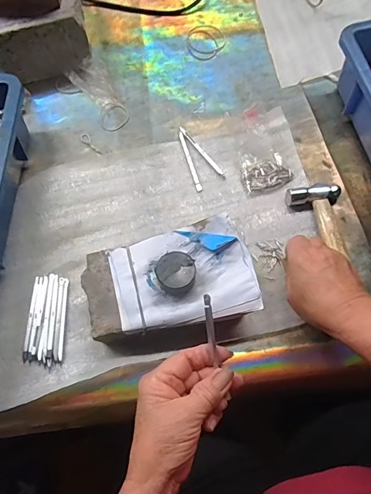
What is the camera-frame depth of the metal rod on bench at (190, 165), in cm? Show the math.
Opposite edges: (179, 130), (200, 192)
True size across the view ≈ 8.1 cm
Size in the image = √((200 − 179)² + (192 − 130)²) = 65 px
Focal length ≈ 390 px
Depth = focal length × true size / size in the image = 390 × 8.1 / 65 = 48.6 cm
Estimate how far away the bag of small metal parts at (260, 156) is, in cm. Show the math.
Opposite edges: (254, 105), (274, 191)
True size across the view ≈ 10.6 cm
Size in the image = √((274 − 254)² + (191 − 105)²) = 88 px
Depth = focal length × true size / size in the image = 390 × 10.6 / 88 = 47.0 cm
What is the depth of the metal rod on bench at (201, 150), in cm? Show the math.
Opposite edges: (179, 127), (224, 177)
True size across the view ≈ 8.4 cm
Size in the image = √((224 − 179)² + (177 − 127)²) = 67 px
Depth = focal length × true size / size in the image = 390 × 8.4 / 67 = 48.9 cm
